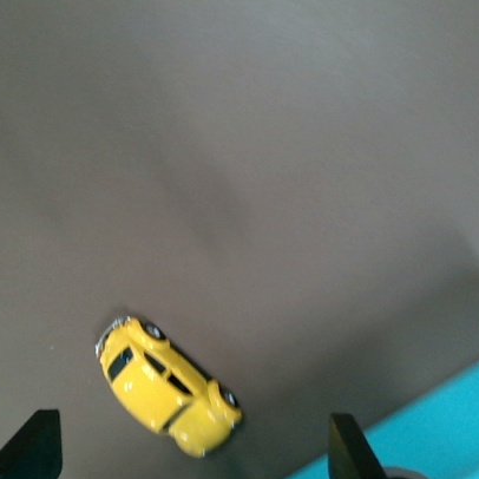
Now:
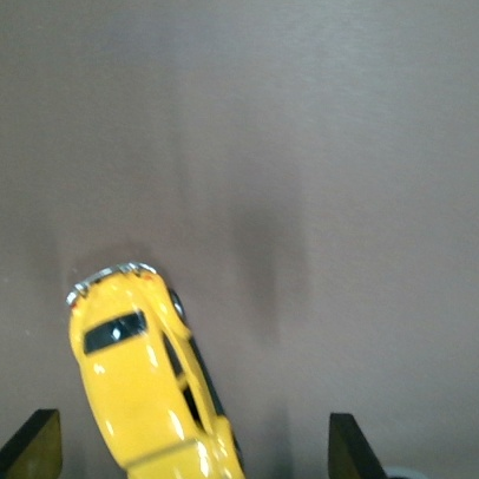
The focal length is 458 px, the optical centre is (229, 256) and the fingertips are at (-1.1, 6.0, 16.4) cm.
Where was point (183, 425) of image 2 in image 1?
[179, 396]
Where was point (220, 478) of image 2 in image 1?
[221, 418]
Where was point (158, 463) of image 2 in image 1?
[178, 422]
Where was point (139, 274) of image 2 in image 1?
[123, 324]
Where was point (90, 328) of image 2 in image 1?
[109, 365]
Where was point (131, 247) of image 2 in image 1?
[116, 309]
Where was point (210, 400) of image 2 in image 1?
[197, 374]
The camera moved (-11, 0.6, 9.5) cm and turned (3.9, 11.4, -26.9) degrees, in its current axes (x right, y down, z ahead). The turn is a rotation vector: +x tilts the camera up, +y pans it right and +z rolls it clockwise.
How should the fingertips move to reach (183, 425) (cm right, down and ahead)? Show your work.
Match in image 1: (179, 396)
Lens distortion: small
Corrected for the turn = (179, 396) rotated by (-3.9, -11.4, 26.9) degrees = (13, 376)
Shift in x = 13 - 183 = -170 px
Pixels from centre = 13 - 229 = -216 px
Depth = (focal length × move right - pixels from centre × move ahead) / shift = (458 × (-11) - (-216) × 9.5) / (-170) = (-5038 - (-2052)) / (-170) = -2986 / (-170) = 17.6 cm
Right of the camera = (x - centre x) × depth / focal length = (183 - 229) × 17.6 / 458 = -1.8 cm
Down from the camera = (y - centre y) × depth / focal length = (425 - 256) × 17.6 / 458 = 6.5 cm
From the fingertips = (right, down, depth) - fingertips = (-1.8, 6.5, 17.6) - (-1.1, 6.0, 16.4) = (-0.7, 0.5, 1.2) cm
Would closing now pinch that exact spot? maybe
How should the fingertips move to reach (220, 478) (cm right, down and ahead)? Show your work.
Match in image 1: (221, 418)
Lens distortion: small
Corrected for the turn = (221, 418) rotated by (-3.9, -11.4, 26.9) degrees = (44, 416)
Shift in x = 44 - 220 = -176 px
Pixels from centre = 44 - 229 = -185 px
Depth = (focal length × move right - pixels from centre × move ahead) / shift = (458 × (-11) - (-185) × 9.5) / (-176) = (-5038 - (-1757.5)) / (-176) = -3280.5 / (-176) = 18.6 cm
Right of the camera = (x - centre x) × depth / focal length = (220 - 229) × 18.6 / 458 = -0.4 cm
Down from the camera = (y - centre y) × depth / focal length = (478 - 256) × 18.6 / 458 = 9.0 cm
From the fingertips = (right, down, depth) - fingertips = (-0.4, 9.0, 18.6) - (-1.1, 6.0, 16.4) = (0.7, 3.0, 2.2) cm
Would closing now pinch that exact spot? no
